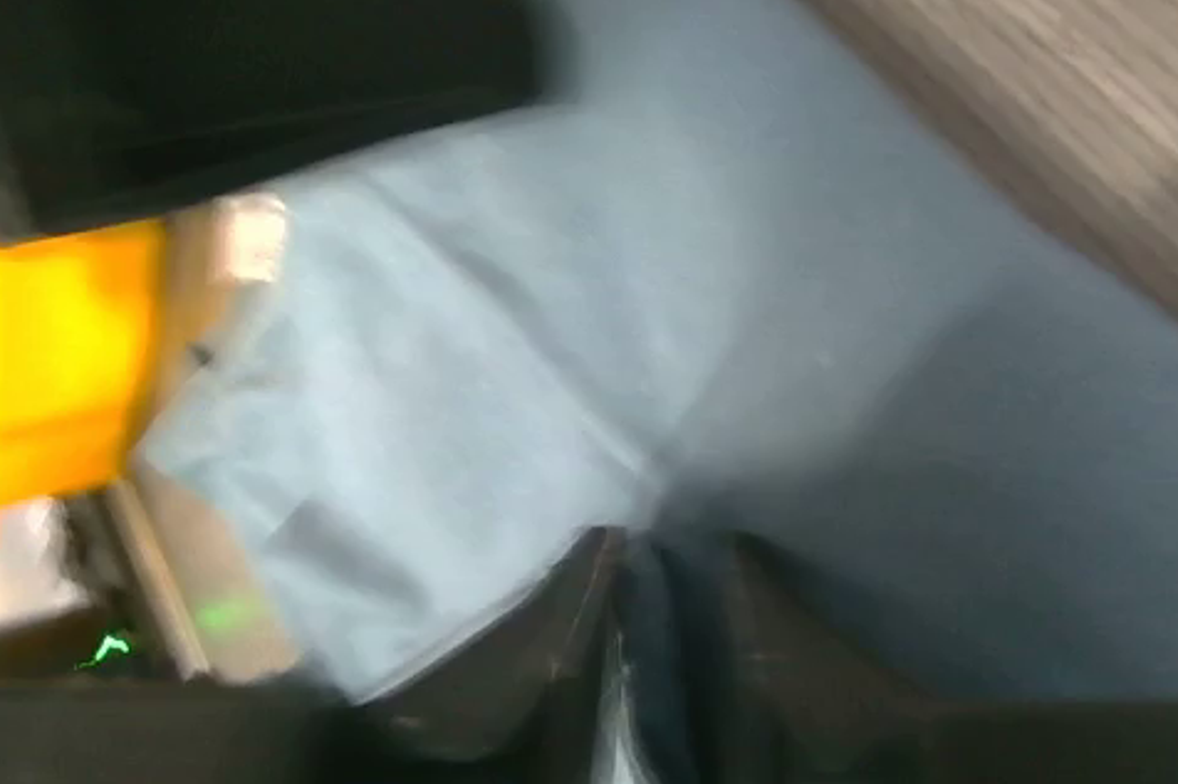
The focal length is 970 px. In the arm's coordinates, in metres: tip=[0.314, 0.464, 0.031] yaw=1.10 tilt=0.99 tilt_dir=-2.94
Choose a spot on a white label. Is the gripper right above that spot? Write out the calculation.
White label: pixel (253, 221)
Where the gripper would land: (673, 543)
Gap right in the picture ≈ -0.151 m
Gap up in the picture ≈ 0.054 m
Picture right, in the arm's axes = (cos(yaw), sin(yaw)) = (cos(1.10), sin(1.10)) = (0.454, 0.891)
Picture up, in the arm's axes = (-sin(yaw), cos(yaw)) = (-0.891, 0.454)
Move = gap right × picture right + gap up × picture up = -0.151 × (0.454, 0.891) + 0.054 × (-0.891, 0.454) = (-0.117, -0.110) m
Target = tip + move = (0.314, 0.464) + (-0.117, -0.110) = (0.197, 0.354) m
Length of the move = √((-0.117)² + (-0.110)²) = 0.161 m
Lined up (within 0.02 m)? 0.161 ≥ 0.02, so no
